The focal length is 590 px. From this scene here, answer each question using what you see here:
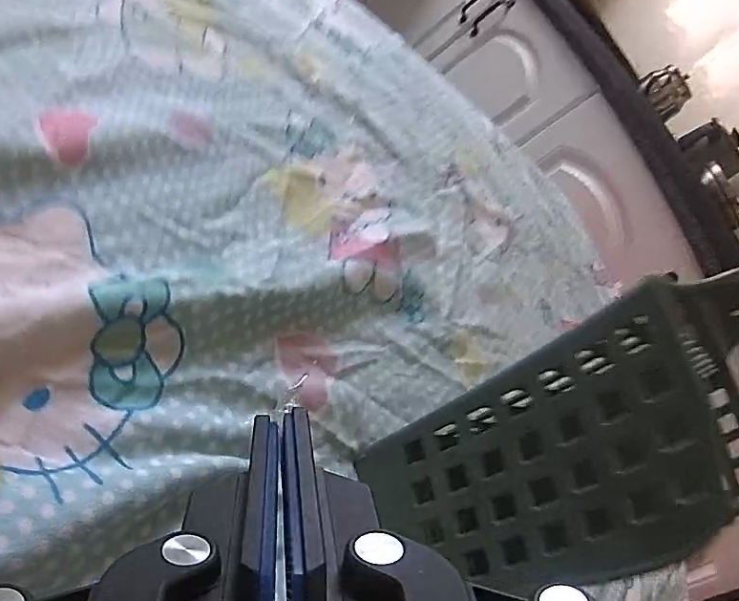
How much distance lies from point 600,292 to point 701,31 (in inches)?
50.10

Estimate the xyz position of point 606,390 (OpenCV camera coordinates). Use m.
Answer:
(0.068, 0.025, 0.156)

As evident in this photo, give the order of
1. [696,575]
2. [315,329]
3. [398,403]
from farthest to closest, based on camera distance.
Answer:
[696,575] → [398,403] → [315,329]

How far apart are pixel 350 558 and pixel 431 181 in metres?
0.328

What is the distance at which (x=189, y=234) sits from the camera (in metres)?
0.195

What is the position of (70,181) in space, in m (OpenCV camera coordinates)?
(-0.092, -0.038, 0.164)

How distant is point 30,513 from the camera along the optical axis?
0.111 m

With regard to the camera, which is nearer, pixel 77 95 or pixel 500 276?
pixel 77 95

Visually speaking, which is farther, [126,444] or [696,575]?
[696,575]

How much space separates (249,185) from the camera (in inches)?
9.24

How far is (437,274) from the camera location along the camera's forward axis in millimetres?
320

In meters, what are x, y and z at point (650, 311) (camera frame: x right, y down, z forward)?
(0.079, 0.003, 0.151)

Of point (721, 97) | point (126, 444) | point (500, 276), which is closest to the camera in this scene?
point (126, 444)

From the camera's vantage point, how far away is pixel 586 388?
0.161 m

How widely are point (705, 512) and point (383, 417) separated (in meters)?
0.134

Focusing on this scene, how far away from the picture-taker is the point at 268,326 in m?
0.202

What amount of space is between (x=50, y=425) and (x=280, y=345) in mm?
92

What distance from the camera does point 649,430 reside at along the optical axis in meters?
0.143

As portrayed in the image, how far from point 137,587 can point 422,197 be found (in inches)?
12.38

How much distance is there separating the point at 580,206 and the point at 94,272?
2.658ft

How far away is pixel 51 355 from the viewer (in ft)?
0.440

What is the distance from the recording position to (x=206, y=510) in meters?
0.089

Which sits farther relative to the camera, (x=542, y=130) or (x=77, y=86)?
(x=542, y=130)
